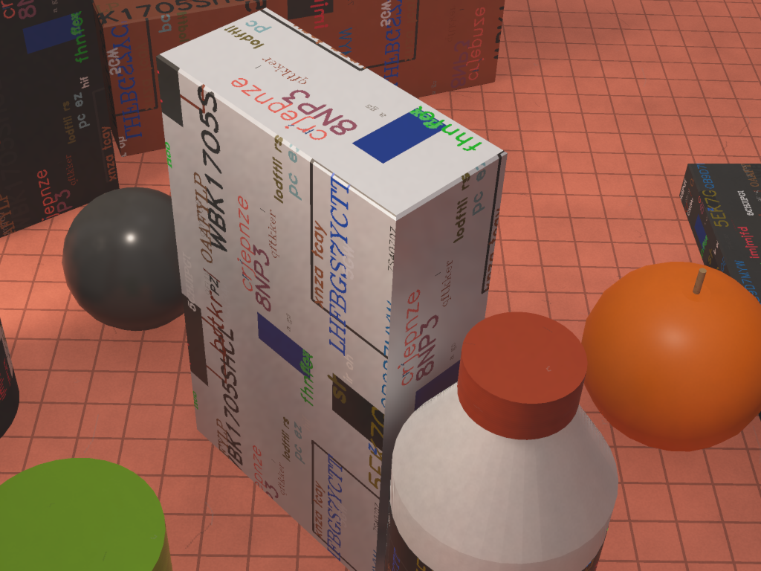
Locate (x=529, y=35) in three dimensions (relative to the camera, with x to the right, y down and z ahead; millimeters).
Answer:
(83, -139, 649)

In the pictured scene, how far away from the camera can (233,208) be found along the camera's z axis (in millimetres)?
333

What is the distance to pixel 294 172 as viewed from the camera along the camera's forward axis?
30.0 cm

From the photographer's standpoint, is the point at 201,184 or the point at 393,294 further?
the point at 201,184

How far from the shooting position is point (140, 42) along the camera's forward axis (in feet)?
1.700

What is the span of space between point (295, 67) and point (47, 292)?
21.1 cm

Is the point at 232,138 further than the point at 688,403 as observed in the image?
No

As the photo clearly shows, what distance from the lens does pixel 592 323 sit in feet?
1.383

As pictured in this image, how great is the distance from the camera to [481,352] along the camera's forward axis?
0.278m

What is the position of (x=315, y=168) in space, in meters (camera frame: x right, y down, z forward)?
(-0.016, -0.029, 0.292)

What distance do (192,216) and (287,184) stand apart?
0.196ft

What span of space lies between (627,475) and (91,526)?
20.0cm

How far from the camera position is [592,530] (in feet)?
0.957

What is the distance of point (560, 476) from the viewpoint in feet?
0.931

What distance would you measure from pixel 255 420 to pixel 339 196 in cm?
12.7

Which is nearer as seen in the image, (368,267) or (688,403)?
(368,267)

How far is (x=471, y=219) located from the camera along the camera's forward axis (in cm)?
30.3
